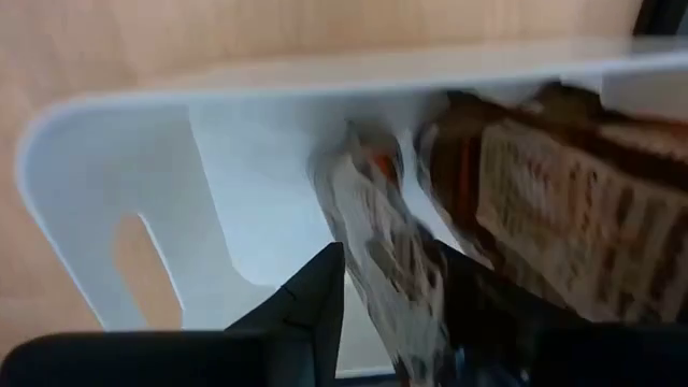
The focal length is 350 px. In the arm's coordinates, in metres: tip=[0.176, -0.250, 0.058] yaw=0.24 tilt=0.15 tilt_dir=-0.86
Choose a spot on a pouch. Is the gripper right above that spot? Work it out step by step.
Pouch: pixel (375, 237)
Where the gripper would land: (379, 254)
Offset right in the picture ≈ -0.003 m
Offset up in the picture ≈ 0.010 m
Picture right, in the arm's axes = (cos(yaw), sin(yaw)) = (cos(0.24), sin(0.24)) = (0.971, 0.238)
Picture up, in the arm's axes = (-sin(yaw), cos(yaw)) = (-0.238, 0.971)
Move = offset right · picture right + offset up · picture up = -0.003 · (0.971, 0.238) + 0.010 · (-0.238, 0.971) = (-0.005, 0.009) m
Goal = tip + move = (0.176, -0.250) + (-0.005, 0.009) = (0.171, -0.241) m
Length of the move = √((-0.005)² + 0.009²) = 0.010 m
Lined up (within 0.02 m)? 0.010 < 0.02, so yes
